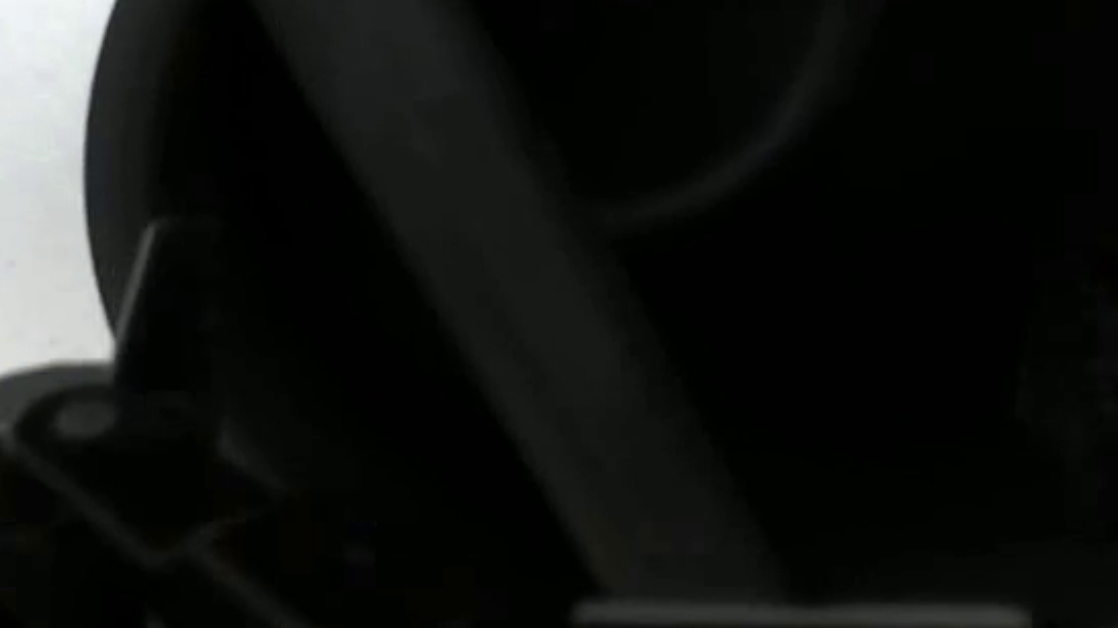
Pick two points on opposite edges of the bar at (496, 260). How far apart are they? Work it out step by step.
Actual span ~ 2.4 cm
Endpoints: (428, 301), (576, 214)
Apparent span = sqrt((576 - 428)**2 + (301 - 214)**2) = 172 px
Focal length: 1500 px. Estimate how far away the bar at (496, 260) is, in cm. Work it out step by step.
Depth = focal length * actual span / apparent span = 1500 * 2.4 / 172 = 20.9 cm
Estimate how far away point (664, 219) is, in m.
0.349
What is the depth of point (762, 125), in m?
0.344
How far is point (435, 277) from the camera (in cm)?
20.6
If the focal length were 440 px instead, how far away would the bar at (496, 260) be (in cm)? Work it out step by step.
Depth = focal length * actual span / apparent span = 440 * 2.4 / 172 = 6.1 cm
